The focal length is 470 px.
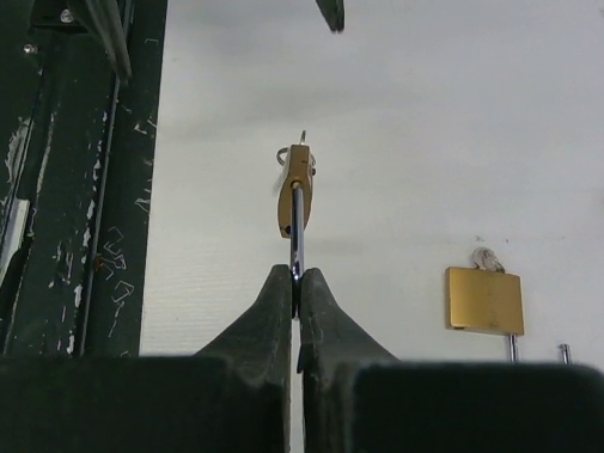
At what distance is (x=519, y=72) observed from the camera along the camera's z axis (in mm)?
476

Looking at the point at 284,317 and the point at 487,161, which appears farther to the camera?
the point at 487,161

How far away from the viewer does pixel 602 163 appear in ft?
1.419

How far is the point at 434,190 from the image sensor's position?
0.401 metres

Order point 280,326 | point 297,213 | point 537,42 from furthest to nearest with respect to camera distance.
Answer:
point 537,42 → point 297,213 → point 280,326

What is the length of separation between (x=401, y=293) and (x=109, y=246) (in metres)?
0.231

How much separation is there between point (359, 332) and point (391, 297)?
0.270 meters

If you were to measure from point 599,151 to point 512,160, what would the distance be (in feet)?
0.305

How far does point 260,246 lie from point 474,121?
0.239 metres

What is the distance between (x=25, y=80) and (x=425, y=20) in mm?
398

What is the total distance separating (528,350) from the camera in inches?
13.60

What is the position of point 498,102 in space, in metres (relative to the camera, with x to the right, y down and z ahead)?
(0.192, -0.122, 0.455)

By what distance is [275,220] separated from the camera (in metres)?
0.374

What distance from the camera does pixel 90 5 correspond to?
184mm

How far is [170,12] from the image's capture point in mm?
471

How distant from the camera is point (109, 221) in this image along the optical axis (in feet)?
1.244

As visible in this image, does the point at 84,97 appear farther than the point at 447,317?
Yes

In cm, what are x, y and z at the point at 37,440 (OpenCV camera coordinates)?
(-1.8, 1.4, 3.1)

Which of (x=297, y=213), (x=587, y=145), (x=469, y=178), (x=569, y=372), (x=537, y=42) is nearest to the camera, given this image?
(x=569, y=372)

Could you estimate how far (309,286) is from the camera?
0.404 ft

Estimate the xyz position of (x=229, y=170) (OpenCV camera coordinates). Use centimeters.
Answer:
(-6.1, -4.7, 39.1)

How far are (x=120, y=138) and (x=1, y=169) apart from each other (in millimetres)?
96

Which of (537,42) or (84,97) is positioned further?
(537,42)
